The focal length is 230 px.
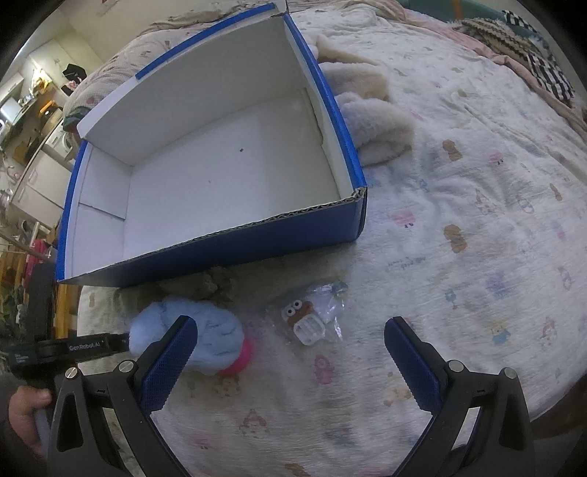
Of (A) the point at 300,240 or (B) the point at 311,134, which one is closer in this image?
(A) the point at 300,240

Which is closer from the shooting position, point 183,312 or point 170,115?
point 183,312

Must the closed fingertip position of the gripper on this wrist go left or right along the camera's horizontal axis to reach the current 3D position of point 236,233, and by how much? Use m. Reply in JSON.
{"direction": "left", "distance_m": 0.028}

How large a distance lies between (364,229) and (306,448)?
0.211 metres

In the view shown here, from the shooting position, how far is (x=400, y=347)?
0.281ft

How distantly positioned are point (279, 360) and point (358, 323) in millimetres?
75

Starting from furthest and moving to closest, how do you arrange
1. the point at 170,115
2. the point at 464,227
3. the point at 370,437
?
the point at 170,115 → the point at 464,227 → the point at 370,437

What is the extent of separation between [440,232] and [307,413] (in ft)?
0.661

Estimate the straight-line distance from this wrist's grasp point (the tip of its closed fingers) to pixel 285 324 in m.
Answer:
0.068

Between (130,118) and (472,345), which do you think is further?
(130,118)

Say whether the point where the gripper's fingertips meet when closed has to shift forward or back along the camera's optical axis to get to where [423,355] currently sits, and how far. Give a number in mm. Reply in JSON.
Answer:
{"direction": "back", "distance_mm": 60}

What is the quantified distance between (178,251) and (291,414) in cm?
15.8

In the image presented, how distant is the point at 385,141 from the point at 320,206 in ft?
0.546

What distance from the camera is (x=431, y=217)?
187 millimetres

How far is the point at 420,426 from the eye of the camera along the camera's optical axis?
0.126m

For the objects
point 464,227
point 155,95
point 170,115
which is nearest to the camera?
point 464,227

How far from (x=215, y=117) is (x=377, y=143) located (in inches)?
8.81

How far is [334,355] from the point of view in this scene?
6.68 inches

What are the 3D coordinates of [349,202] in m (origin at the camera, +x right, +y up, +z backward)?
(0.024, 0.022, -0.091)

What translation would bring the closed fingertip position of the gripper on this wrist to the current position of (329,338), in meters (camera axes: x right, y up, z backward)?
(0.030, -0.033, -0.048)

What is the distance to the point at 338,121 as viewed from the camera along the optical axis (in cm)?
9.7

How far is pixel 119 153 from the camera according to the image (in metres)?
0.268

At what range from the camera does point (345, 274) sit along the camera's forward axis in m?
0.196

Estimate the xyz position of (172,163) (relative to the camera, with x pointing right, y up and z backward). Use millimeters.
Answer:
(-176, 134, -280)

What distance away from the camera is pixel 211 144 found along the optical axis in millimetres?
264

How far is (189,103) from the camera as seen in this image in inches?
9.02

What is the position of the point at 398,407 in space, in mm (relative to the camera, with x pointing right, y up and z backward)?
(87, -126, -138)
